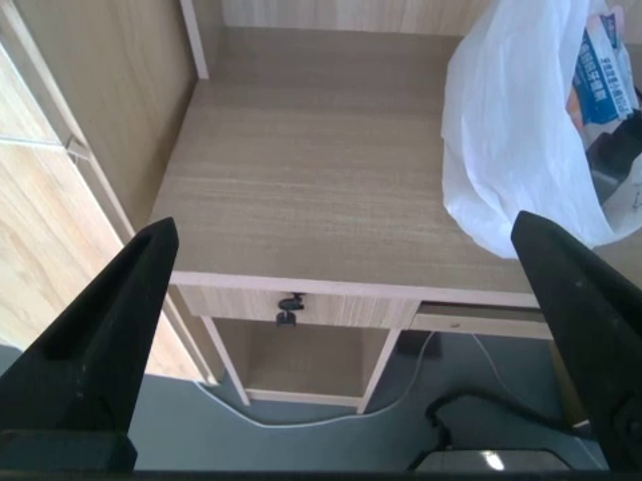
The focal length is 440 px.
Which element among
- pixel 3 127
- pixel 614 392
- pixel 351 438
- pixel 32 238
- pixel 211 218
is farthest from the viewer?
pixel 351 438

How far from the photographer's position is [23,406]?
0.070 m

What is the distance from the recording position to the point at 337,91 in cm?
60.8

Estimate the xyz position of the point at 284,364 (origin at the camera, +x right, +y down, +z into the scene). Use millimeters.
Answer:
(-82, 271, 960)

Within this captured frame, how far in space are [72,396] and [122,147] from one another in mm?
444

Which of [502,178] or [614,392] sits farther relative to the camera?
[502,178]

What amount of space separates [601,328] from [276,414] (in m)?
1.000

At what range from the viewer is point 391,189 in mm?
508

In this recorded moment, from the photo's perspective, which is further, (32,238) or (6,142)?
(32,238)

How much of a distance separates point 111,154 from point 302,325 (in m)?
0.641

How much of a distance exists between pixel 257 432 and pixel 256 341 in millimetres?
207

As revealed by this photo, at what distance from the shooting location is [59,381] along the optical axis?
7.4cm

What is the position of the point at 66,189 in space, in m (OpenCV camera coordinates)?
(-0.257, -0.052, 0.433)

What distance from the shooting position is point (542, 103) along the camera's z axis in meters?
0.399

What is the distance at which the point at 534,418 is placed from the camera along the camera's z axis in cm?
103.1

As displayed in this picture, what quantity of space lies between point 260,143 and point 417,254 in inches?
9.20

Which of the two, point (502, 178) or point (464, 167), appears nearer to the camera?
point (502, 178)

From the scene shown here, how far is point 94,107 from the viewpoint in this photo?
1.328 ft

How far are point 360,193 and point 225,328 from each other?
329mm

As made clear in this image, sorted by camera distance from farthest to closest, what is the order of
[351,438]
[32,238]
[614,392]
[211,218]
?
[351,438]
[32,238]
[211,218]
[614,392]

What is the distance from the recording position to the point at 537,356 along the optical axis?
1113mm

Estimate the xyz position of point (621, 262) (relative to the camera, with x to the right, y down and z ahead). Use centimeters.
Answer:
(30.9, 2.3, 47.0)

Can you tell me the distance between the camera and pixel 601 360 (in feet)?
0.306
